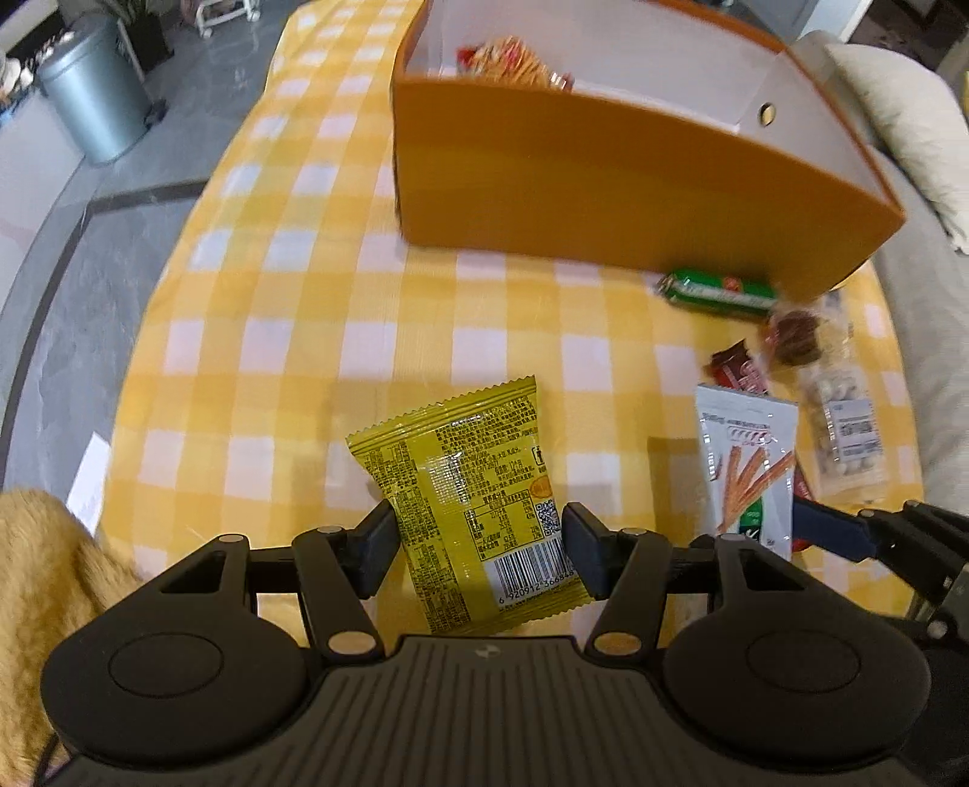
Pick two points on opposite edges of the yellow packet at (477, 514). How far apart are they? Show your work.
Actual size ~ 5.3 cm
Opposite edges: (401, 538), (552, 491)
Size in the image = sqrt((552 - 401)**2 + (538 - 491)**2) = 158 px
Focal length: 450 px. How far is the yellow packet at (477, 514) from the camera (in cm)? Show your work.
Depth = focal length * actual size / size in the image = 450 * 5.3 / 158 = 15.1 cm
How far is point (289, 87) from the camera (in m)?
0.294
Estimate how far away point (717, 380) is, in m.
0.235
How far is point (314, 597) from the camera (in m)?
0.073
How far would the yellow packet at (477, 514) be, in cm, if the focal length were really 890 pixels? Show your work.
Depth = focal length * actual size / size in the image = 890 * 5.3 / 158 = 29.9 cm
